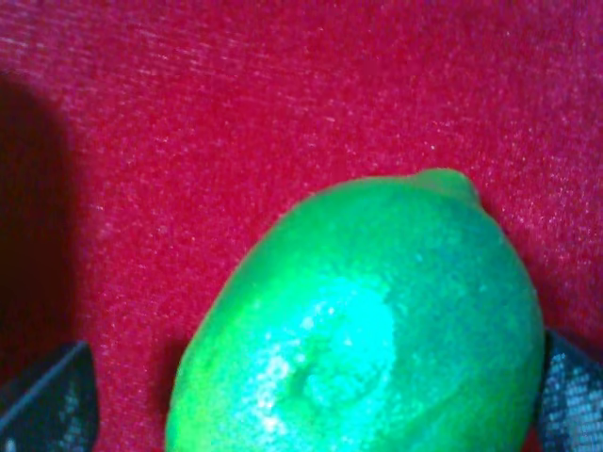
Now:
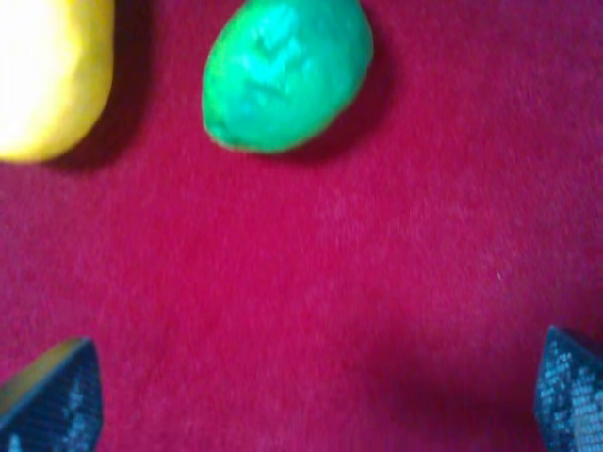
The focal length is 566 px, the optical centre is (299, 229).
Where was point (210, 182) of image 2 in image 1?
out of view
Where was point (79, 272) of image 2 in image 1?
out of view
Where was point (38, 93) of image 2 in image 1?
out of view
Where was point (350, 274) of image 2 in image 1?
out of view
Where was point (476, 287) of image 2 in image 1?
out of view
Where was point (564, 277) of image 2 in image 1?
out of view
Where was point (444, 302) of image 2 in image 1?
out of view
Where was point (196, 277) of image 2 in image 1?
out of view
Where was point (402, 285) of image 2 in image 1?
out of view
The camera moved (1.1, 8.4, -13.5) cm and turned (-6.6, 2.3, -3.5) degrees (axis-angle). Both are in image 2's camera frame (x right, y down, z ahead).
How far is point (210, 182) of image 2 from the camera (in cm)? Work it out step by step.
Match in image 1: out of view, so can't triangulate
Depth by eye ~ 29.1 cm
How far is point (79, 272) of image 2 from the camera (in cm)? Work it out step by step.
Match in image 1: out of view, so can't triangulate
Depth by eye ~ 29.5 cm
